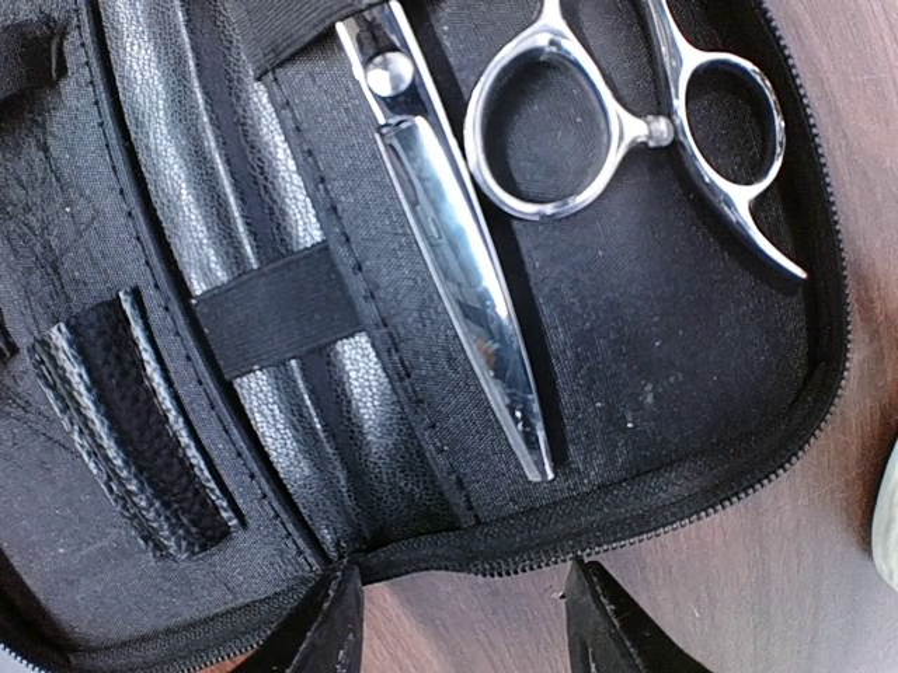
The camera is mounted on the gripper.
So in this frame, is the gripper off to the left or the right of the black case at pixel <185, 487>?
right
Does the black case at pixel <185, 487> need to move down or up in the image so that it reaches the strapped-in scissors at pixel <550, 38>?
up
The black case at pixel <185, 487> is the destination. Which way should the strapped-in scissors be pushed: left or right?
left
